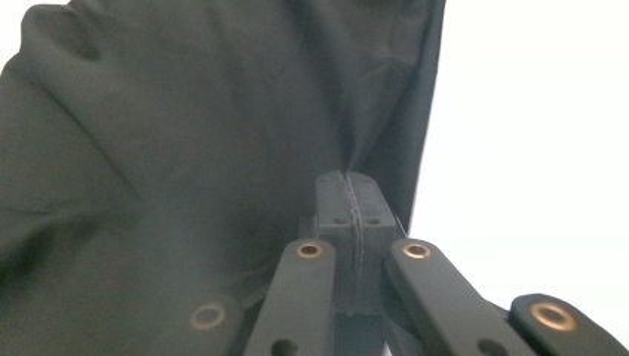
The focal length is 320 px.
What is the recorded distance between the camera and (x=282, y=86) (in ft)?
0.535

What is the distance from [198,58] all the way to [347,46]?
78 millimetres

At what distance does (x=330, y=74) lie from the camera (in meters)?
0.163

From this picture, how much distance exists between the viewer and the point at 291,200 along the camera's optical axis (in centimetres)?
15.4

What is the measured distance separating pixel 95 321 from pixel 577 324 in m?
0.160

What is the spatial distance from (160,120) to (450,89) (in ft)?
0.484

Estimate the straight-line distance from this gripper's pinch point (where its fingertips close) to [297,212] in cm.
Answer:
4.4

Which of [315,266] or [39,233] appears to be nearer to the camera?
[315,266]

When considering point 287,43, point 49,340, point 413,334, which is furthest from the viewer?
point 287,43

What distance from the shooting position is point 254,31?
16.9 centimetres

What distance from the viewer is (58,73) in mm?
172

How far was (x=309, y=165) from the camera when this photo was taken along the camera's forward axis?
0.506ft

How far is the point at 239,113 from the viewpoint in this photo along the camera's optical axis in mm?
163

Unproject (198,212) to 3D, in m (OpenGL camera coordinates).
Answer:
(-0.055, -0.017, -0.153)

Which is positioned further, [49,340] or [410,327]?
[49,340]

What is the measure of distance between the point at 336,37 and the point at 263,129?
0.060 meters

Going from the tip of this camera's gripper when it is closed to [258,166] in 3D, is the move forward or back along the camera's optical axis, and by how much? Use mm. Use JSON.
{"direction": "forward", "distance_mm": 46}

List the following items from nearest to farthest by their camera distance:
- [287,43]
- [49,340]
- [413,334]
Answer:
[413,334]
[49,340]
[287,43]

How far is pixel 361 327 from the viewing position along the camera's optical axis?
94 mm

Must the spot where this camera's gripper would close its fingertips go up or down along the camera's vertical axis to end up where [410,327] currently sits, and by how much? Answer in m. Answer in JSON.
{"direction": "down", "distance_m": 0.024}

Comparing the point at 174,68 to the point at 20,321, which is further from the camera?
the point at 174,68

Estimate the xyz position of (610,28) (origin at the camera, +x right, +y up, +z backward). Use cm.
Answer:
(15.6, 7.8, -16.9)

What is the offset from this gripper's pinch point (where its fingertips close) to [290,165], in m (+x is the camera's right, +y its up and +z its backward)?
(-0.020, 0.012, -0.044)

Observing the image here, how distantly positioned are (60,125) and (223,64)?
0.309ft

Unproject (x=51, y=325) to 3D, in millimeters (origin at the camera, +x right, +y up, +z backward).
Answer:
(-108, -61, -132)

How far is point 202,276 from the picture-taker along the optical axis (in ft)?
0.479

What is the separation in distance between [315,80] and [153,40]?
92 mm
